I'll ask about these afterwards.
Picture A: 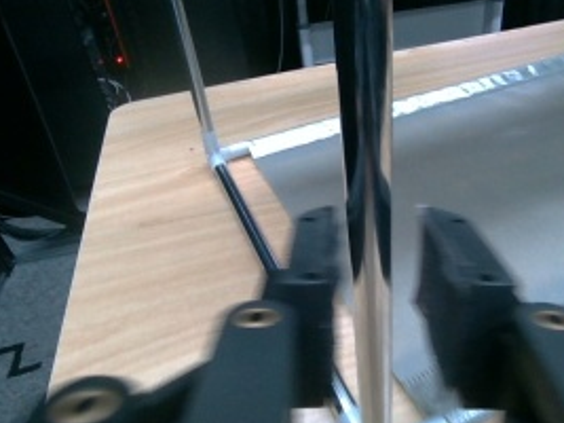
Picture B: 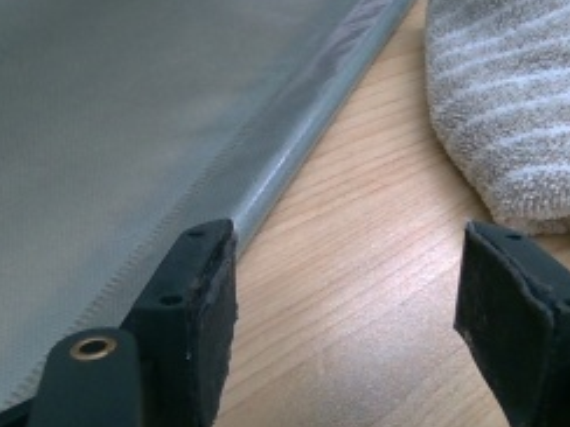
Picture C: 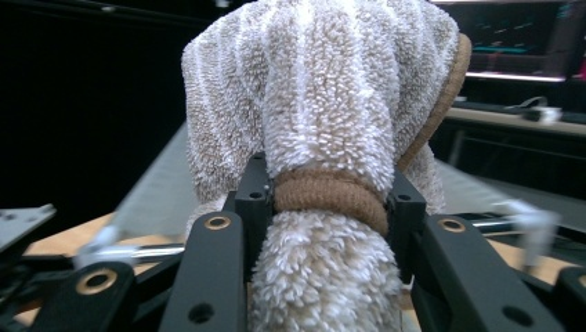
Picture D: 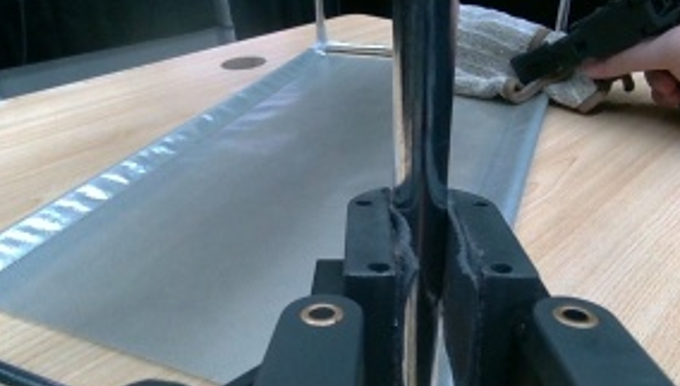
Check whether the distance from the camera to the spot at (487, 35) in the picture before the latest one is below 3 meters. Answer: yes
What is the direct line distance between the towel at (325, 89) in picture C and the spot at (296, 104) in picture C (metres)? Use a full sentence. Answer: The vector from the towel at (325, 89) in picture C to the spot at (296, 104) in picture C has a length of 0.009 meters.
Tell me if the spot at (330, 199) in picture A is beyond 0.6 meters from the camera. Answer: no
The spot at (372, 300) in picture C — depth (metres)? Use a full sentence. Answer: Looking through the camera, the spot at (372, 300) in picture C is about 0.064 meters away.
